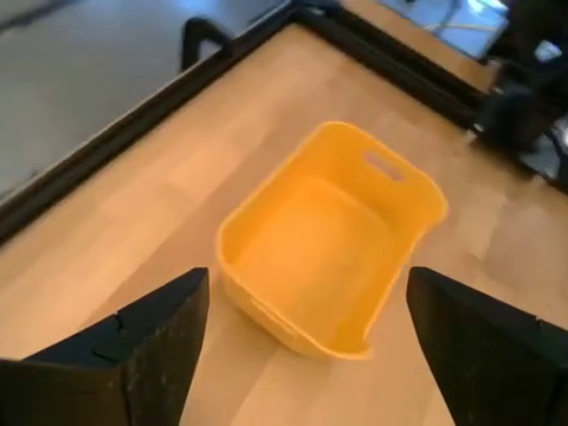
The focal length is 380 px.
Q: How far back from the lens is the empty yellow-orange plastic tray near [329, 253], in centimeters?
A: 39.3 centimeters.
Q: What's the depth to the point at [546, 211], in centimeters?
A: 52.1 centimeters.
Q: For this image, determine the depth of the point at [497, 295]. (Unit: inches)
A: 16.9 inches.
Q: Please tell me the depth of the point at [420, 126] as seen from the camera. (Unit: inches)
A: 21.3 inches.
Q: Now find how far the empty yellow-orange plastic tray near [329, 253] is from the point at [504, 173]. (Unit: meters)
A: 0.307 meters.
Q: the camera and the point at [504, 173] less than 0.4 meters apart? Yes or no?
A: No.
